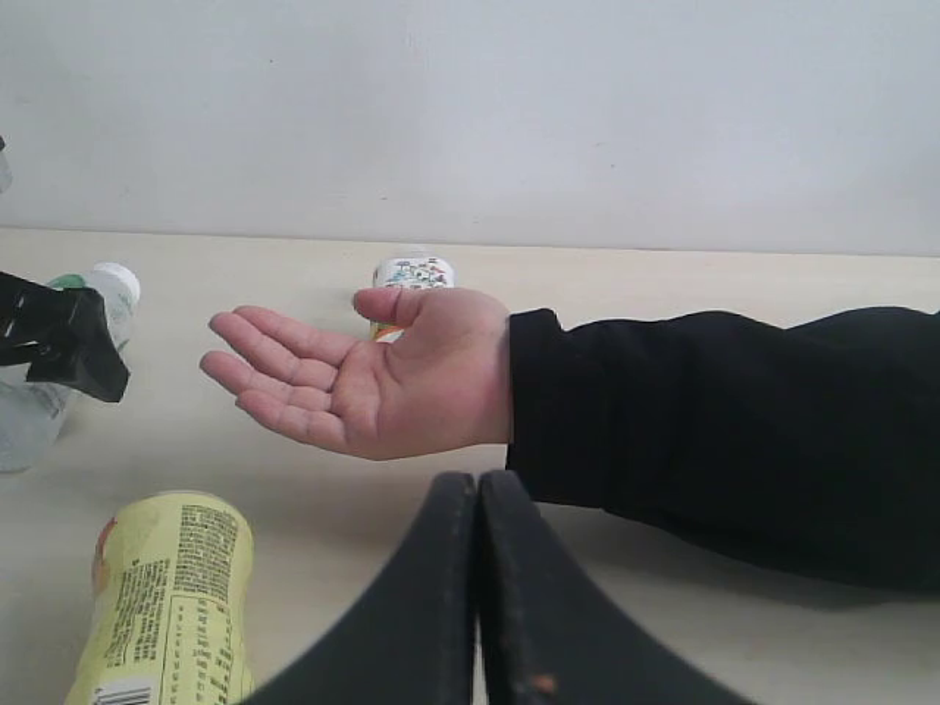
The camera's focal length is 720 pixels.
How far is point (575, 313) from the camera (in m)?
0.585
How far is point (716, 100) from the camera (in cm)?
61.2
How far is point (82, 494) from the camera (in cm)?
40.3
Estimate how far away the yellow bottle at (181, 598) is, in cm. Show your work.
True size ≈ 5.6 cm
Edge pixels: (94, 598), (244, 599)
Size in the image = √((244 - 94)² + (599 - 598)²) = 150 px
Distance from the camera = focal length × true size / size in the image = 720 × 5.6 / 150 = 26.9 cm
